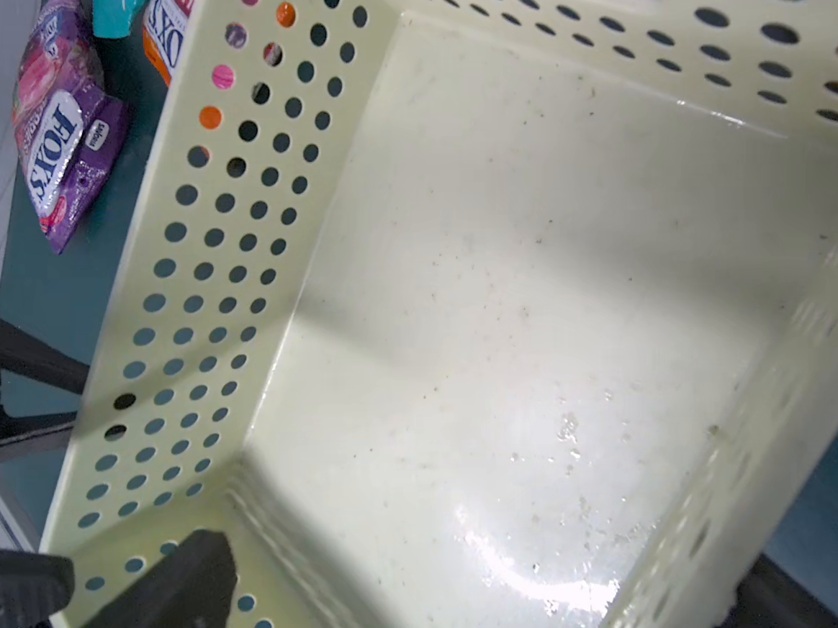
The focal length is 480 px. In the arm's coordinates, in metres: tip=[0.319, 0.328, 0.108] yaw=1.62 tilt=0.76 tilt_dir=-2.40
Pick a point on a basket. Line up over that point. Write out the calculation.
Basket: pixel (542, 234)
Spot straight below the gripper: (592, 463)
Offset right in the image ≈ -0.016 m
Offset up in the image ≈ 0.079 m
Image right, in the arm's axes = (cos(yaw), sin(yaw)) = (cos(1.62), sin(1.62)) = (-0.049, 0.999)
Image up, in the arm's axes = (-sin(yaw), cos(yaw)) = (-0.999, -0.049)
Move = offset right × image right + offset up × image up = -0.016 × (-0.049, 0.999) + 0.079 × (-0.999, -0.049) = (-0.078, -0.020) m
Target = tip + move = (0.319, 0.328) + (-0.078, -0.020) = (0.241, 0.308) m
Distance to move = √((-0.078)² + (-0.020)²) = 0.081 m
Lined up to begin with (within 0.02 m)? 0.081 ≥ 0.02, so no
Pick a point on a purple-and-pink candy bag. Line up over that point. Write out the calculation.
Purple-and-pink candy bag: pixel (67, 118)
Spot straight below the gripper: (592, 463)
Offset right in the image ≈ -0.361 m
Offset up in the image ≈ 0.185 m
Image right, in the arm's axes = (cos(yaw), sin(yaw)) = (cos(1.62), sin(1.62)) = (-0.049, 0.999)
Image up, in the arm's axes = (-sin(yaw), cos(yaw)) = (-0.999, -0.049)
Move = offset right × image right + offset up × image up = -0.361 × (-0.049, 0.999) + 0.185 × (-0.999, -0.049) = (-0.167, -0.370) m
Target = tip + move = (0.319, 0.328) + (-0.167, -0.370) = (0.152, -0.042) m
Distance to move = √((-0.167)² + (-0.370)²) = 0.406 m
Lined up to begin with (within 0.02 m)? 0.406 ≥ 0.02, so no
